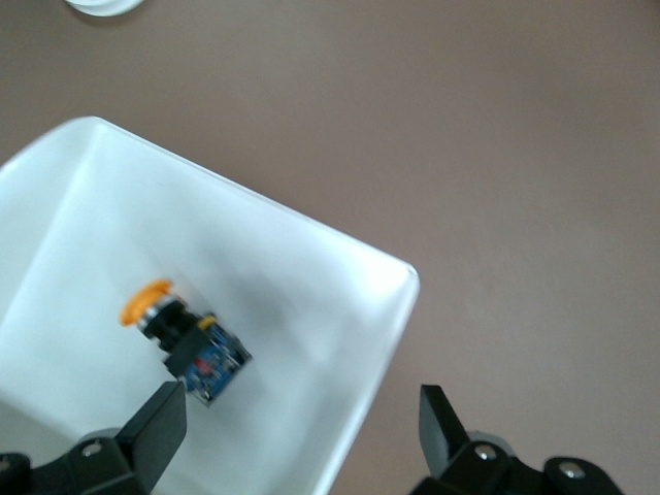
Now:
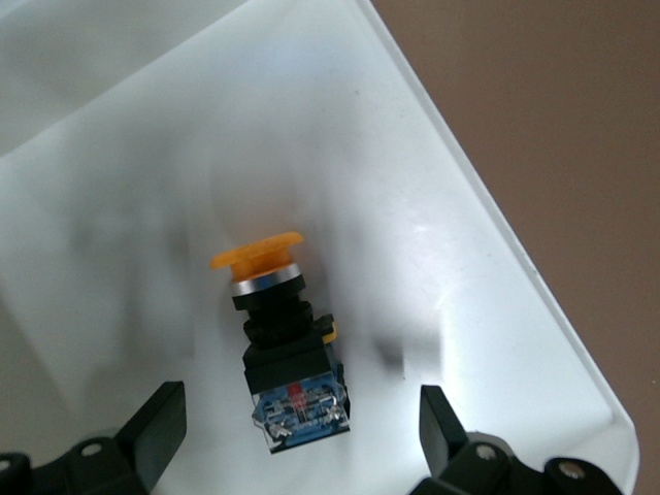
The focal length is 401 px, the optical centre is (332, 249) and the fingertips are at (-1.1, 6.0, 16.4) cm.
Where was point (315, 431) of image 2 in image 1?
[224, 380]
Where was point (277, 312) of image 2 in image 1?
[170, 327]
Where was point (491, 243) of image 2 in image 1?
[270, 214]
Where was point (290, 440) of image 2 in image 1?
[213, 393]
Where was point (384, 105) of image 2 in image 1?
[179, 182]
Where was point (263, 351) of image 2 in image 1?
[172, 352]
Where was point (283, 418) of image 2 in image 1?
[202, 383]
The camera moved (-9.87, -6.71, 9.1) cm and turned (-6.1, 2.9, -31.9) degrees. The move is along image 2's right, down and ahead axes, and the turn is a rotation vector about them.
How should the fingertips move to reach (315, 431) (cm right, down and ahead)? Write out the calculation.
In image 1: (224, 380)
Lens distortion: small
With the camera's turn undone = (224, 380) rotated by (6.1, -2.9, 31.9) degrees = (164, 257)
Disparity in y = 257 − 431 = -174 px
Pixels from centre = 257 − 249 = 8 px
Depth = (focal length × move down − pixels from centre × move ahead) ÷ disparity = (401 × (-6.71) − 8 × 9.1) ÷ (-174) = (-2690.71 − 72.8) ÷ (-174) = -2763.51 ÷ (-174) = 15.9 cm
Right of the camera = (x − centre x) × depth ÷ focal length = (315 − 332) × 15.9 ÷ 401 = -0.7 cm
Down from the camera = (y − centre y) × depth ÷ focal length = (431 − 249) × 15.9 ÷ 401 = 7.2 cm
Offset = (right, down, depth) − fingertips = (-0.7, 7.2, 15.9) − (-1.1, 6.0, 16.4) = (0.4, 1.2, -0.5) cm
Between the fingers? maybe
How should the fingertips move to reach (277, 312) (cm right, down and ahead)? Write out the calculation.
In image 1: (170, 327)
Lens distortion: small
With the camera's turn undone = (170, 327) rotated by (6.1, -2.9, 31.9) degrees = (142, 183)
Disparity in x = 142 − 277 = -135 px
Pixels from centre = 142 − 332 = -190 px
Depth = (focal length × move right − pixels from centre × move ahead) ÷ disparity = (401 × (-9.87) − (-190) × 9.1) ÷ (-135) = (-3957.87 − (-1729)) ÷ (-135) = -2228.87 ÷ (-135) = 16.5 cm
Right of the camera = (x − centre x) × depth ÷ focal length = (277 − 332) × 16.5 ÷ 401 = -2.3 cm
Down from the camera = (y − centre y) × depth ÷ focal length = (312 − 249) × 16.5 ÷ 401 = 2.6 cm
Offset = (right, down, depth) − fingertips = (-2.3, 2.6, 16.5) − (-1.1, 6.0, 16.4) = (-1.2, -3.4, 0.1) cm
Between the fingers? no
